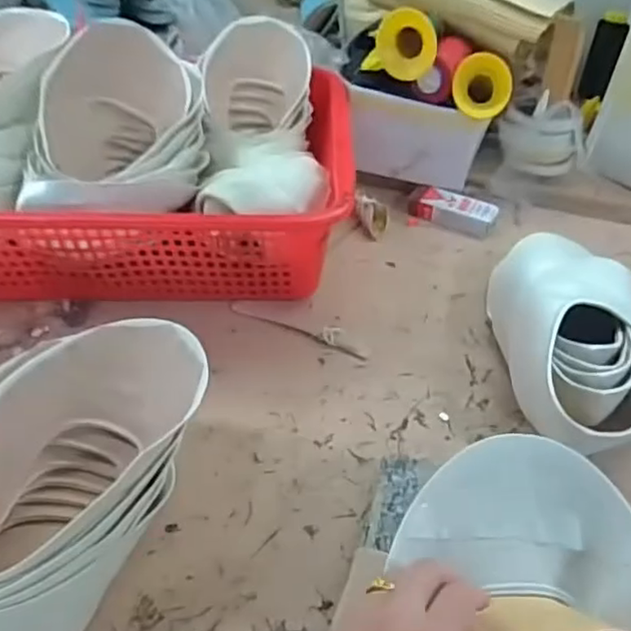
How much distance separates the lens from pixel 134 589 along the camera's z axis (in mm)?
421

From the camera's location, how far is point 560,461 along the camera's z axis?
36.4cm

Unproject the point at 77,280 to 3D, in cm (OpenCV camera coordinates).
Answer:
(-21.5, -2.5, 62.4)

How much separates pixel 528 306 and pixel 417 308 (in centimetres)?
12.6

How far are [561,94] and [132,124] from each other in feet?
1.511

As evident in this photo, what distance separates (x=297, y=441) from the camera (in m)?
0.518

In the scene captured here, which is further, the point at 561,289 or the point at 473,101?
the point at 473,101

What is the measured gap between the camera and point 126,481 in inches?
16.03

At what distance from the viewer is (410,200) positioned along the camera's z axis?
2.511 ft

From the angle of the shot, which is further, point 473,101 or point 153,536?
point 473,101

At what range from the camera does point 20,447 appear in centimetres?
46.2

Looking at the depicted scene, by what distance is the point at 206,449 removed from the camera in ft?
1.681

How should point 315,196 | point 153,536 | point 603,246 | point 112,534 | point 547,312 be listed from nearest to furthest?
point 112,534 < point 153,536 < point 547,312 < point 315,196 < point 603,246

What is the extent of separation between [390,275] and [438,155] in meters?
0.170

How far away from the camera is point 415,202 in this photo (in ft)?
2.497

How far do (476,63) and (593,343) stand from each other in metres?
0.350

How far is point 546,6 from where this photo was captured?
73.9 cm

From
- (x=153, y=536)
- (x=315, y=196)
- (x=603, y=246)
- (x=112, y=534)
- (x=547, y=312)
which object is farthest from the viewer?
(x=603, y=246)

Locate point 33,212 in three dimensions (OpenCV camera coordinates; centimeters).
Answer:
(-22.6, -7.7, 57.0)

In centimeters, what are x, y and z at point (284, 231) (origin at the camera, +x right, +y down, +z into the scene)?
(-2.3, -6.9, 57.1)

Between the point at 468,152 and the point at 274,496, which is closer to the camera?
the point at 274,496

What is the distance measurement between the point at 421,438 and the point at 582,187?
1.451 ft

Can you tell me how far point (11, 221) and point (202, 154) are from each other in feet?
0.628
